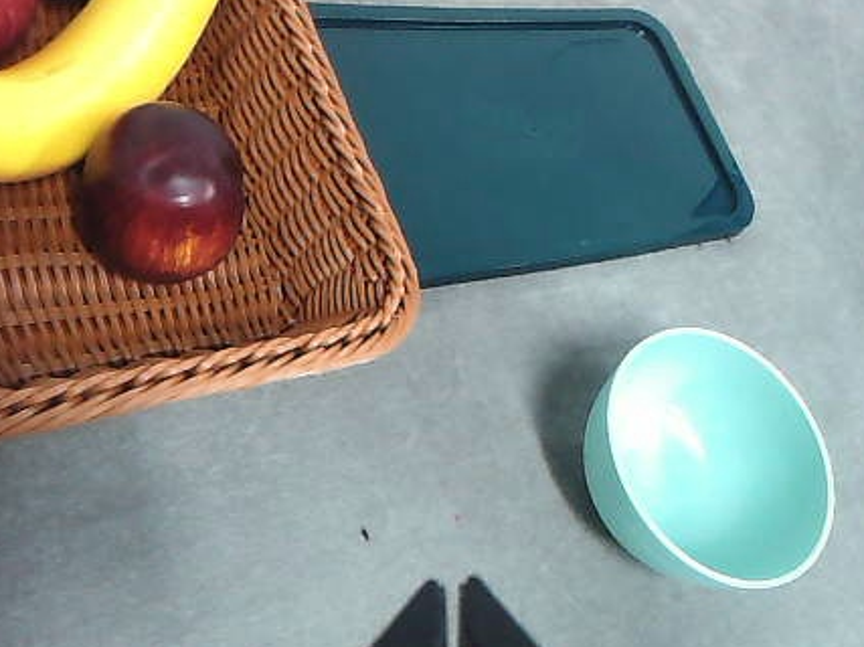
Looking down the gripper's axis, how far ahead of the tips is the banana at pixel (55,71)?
10.2in
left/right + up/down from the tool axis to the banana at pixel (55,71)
left 5.9in, then up 2.4in
